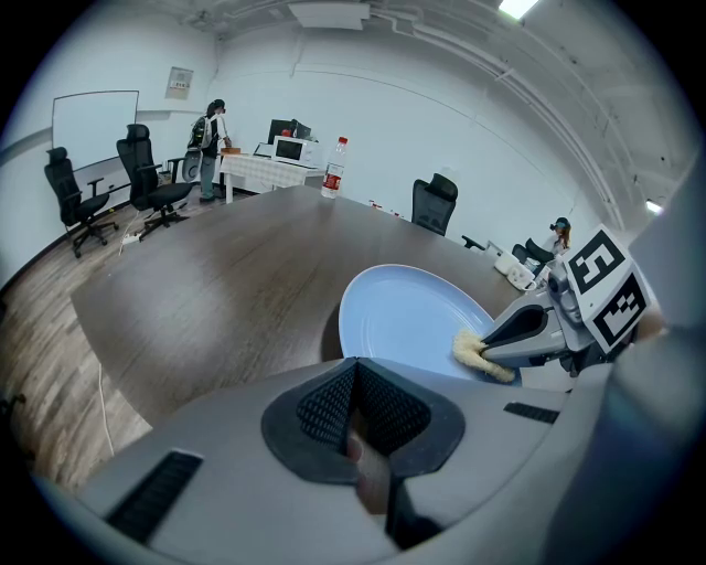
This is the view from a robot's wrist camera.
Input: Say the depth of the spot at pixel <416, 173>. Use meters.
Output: 2.241 meters from the camera.
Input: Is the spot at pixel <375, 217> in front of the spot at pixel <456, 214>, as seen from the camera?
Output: yes
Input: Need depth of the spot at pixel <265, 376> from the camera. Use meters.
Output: It's 0.115 meters away.
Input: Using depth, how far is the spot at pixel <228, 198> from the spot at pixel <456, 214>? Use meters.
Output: They're about 3.342 meters apart.
